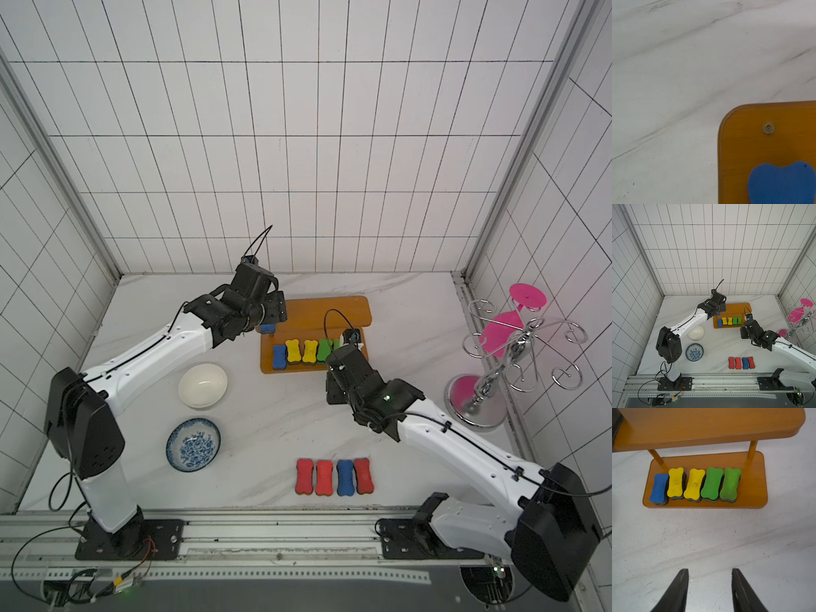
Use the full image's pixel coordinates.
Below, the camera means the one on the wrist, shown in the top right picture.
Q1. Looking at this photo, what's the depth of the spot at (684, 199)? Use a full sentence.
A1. The camera's distance to the spot at (684, 199) comes out to 30 cm.

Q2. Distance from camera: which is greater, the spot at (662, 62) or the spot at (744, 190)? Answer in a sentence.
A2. Between the spot at (662, 62) and the spot at (744, 190), the one lying at greater depth is the spot at (662, 62).

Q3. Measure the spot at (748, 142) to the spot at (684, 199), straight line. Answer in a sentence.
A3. The spot at (748, 142) and the spot at (684, 199) sit about 16 cm from each other.

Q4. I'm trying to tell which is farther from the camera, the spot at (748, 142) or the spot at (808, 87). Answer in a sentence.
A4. Out of the spot at (748, 142) and the spot at (808, 87), the one further from the camera is the spot at (808, 87).

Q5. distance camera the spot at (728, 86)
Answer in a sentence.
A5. In this image, the depth of the spot at (728, 86) is roughly 33 cm.

